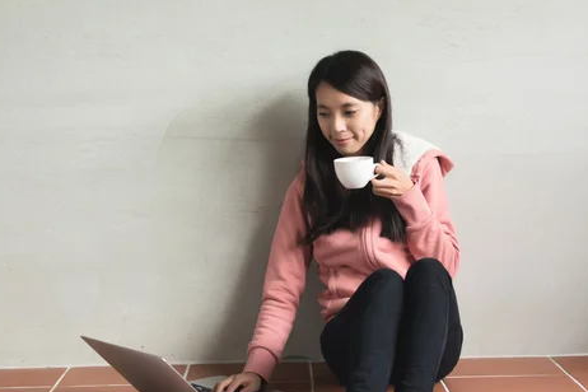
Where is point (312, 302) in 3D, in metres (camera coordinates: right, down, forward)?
(0.05, 0.29, 2.39)

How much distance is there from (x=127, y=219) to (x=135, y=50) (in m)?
0.45

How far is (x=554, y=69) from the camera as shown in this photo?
7.68 ft

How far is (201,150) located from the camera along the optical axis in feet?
7.70

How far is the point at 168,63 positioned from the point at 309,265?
25.9 inches

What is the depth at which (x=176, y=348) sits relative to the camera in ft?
7.86

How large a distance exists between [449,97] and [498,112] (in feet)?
0.45

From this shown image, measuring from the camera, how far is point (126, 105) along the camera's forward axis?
2.32m

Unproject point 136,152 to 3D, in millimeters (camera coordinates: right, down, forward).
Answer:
(-423, -118, 2340)

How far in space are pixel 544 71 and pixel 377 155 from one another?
55 centimetres

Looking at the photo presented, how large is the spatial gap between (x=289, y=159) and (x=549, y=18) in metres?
0.78

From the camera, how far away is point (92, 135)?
2.33 meters

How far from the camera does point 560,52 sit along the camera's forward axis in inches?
92.1

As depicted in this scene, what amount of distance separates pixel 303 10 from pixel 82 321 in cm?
103

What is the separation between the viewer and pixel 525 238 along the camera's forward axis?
240cm

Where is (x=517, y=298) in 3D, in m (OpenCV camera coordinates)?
(0.61, 0.28, 2.41)

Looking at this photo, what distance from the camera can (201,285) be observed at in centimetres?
238

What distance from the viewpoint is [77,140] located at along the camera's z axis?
91.7 inches
